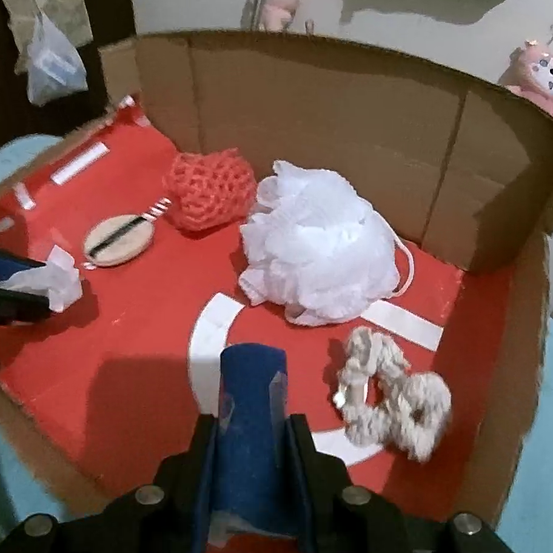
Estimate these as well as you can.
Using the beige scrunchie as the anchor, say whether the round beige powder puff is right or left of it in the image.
left
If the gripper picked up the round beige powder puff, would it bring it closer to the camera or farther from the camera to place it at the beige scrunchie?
closer
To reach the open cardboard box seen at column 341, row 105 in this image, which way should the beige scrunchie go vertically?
up
